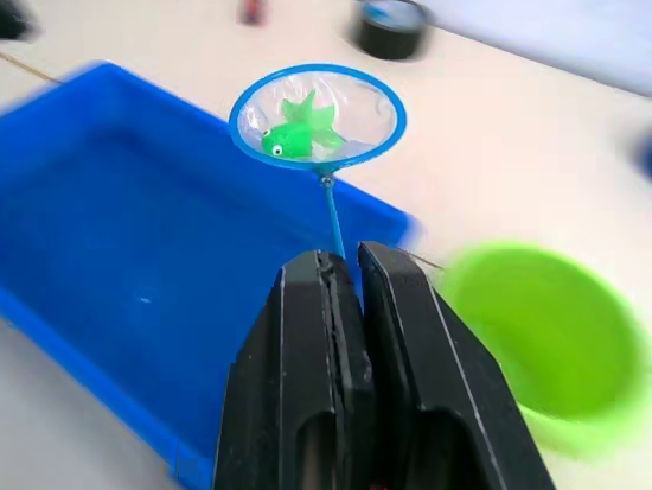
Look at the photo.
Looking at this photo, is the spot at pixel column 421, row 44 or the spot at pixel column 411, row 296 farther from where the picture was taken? the spot at pixel column 421, row 44
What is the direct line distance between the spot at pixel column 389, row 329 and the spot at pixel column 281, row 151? roughly 14cm
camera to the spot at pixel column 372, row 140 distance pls roughly 20cm
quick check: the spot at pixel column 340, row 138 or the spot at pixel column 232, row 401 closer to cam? the spot at pixel column 232, row 401
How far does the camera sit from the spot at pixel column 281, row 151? roughly 19cm
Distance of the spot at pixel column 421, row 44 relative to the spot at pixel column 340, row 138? roughly 44cm
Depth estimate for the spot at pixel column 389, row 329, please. roughly 7cm
